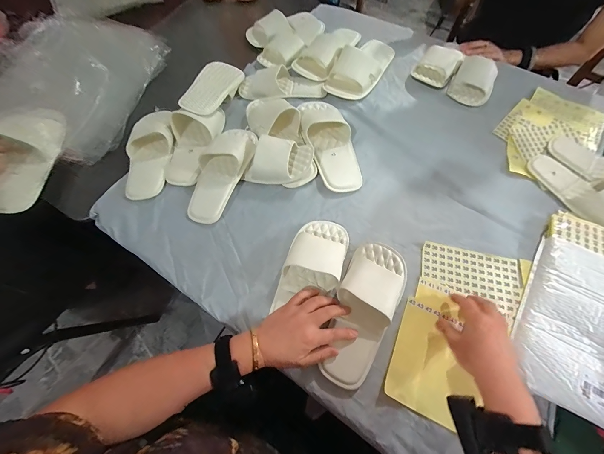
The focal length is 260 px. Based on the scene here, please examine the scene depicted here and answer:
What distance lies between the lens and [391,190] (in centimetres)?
53.8

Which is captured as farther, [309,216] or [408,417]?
[309,216]

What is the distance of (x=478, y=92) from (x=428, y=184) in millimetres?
317

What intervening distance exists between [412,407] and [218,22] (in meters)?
1.40

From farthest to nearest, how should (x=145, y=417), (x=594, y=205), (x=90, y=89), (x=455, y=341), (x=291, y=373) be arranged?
1. (x=90, y=89)
2. (x=594, y=205)
3. (x=291, y=373)
4. (x=455, y=341)
5. (x=145, y=417)

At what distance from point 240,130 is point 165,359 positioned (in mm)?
464

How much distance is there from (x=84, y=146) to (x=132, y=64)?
0.866 ft

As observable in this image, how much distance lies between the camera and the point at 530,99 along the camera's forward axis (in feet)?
2.17

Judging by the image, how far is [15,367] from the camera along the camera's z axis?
641mm

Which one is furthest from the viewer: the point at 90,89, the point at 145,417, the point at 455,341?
the point at 90,89

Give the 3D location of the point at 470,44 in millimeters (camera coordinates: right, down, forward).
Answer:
(476, -515, 733)

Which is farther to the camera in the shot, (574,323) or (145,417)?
(574,323)

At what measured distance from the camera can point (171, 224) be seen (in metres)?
0.53

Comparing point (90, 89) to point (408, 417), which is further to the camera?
point (90, 89)

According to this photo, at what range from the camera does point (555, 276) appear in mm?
445

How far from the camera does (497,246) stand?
19.33 inches

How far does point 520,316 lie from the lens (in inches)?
17.02

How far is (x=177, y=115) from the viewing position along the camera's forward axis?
1.914 feet

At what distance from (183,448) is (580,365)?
0.55 meters

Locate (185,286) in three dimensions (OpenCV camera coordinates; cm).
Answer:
(-21.3, 10.8, 47.5)

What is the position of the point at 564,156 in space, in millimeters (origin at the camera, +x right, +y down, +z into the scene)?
(585, -156, 579)

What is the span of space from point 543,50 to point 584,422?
905mm

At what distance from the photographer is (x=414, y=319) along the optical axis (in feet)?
1.42
